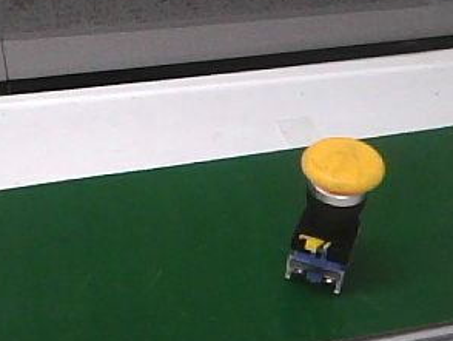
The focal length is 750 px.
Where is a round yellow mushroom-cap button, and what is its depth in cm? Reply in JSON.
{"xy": [344, 165], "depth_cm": 34.6}
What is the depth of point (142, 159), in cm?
57.9
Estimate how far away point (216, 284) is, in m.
0.395
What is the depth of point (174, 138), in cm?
59.7
